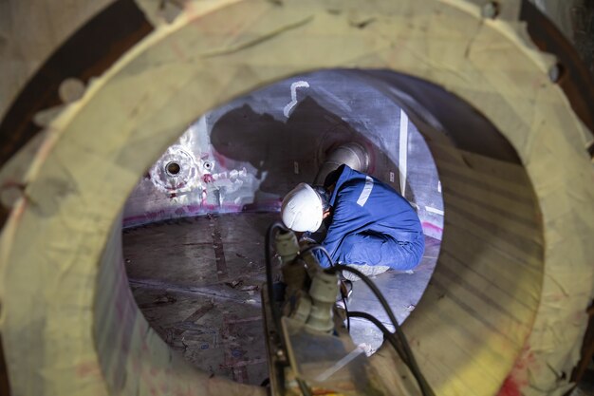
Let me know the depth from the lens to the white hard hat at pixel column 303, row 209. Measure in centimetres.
about 365.6cm
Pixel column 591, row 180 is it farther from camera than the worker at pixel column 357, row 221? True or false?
false
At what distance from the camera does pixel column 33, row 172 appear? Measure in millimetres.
about 2148mm
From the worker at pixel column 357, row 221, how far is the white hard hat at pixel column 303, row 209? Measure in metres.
about 0.337m
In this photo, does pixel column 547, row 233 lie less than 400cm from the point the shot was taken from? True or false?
true
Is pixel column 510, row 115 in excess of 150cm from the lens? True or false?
true
